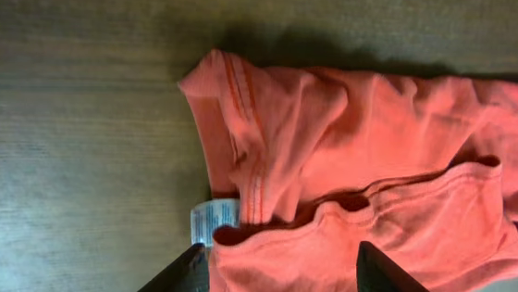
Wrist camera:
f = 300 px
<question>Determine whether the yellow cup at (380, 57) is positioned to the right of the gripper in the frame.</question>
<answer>no yellow cup in view</answer>
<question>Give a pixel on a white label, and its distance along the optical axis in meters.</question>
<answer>(203, 222), 0.162 m</answer>
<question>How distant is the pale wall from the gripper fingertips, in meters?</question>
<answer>not found</answer>
